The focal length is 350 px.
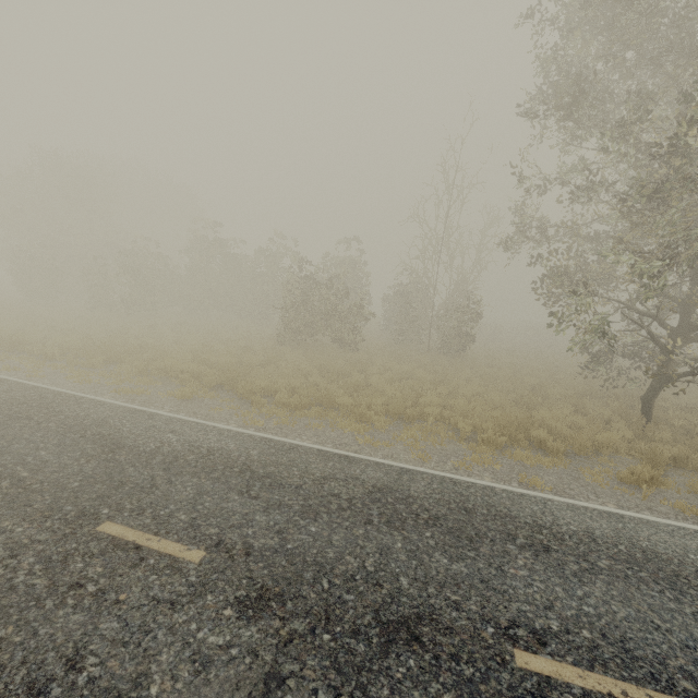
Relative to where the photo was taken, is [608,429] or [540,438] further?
[608,429]

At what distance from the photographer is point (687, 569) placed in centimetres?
489

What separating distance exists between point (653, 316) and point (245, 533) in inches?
507

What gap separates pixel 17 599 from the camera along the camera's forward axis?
3443 mm

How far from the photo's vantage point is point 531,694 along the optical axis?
10.1 feet

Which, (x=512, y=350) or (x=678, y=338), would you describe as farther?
(x=512, y=350)

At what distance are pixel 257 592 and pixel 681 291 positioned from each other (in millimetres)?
17254

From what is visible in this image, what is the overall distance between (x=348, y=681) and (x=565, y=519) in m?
4.56

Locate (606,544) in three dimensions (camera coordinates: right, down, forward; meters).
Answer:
(3.88, 2.94, 5.25)

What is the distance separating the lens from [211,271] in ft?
86.0

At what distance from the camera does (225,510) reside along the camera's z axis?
5043mm

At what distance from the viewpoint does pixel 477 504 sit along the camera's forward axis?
5969mm

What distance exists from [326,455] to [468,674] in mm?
4406

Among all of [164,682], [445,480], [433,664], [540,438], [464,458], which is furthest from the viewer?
[540,438]

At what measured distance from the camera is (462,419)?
403 inches

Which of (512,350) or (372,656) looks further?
(512,350)

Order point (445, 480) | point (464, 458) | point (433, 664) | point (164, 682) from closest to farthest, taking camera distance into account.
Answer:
1. point (164, 682)
2. point (433, 664)
3. point (445, 480)
4. point (464, 458)

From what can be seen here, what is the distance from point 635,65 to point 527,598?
42.3 ft

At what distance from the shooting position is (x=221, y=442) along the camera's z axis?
23.8 feet

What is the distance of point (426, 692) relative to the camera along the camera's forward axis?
3000mm

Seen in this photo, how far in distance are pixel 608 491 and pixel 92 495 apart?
947 cm

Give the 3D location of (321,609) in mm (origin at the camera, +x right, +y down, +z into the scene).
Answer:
(-292, 2728, 3660)
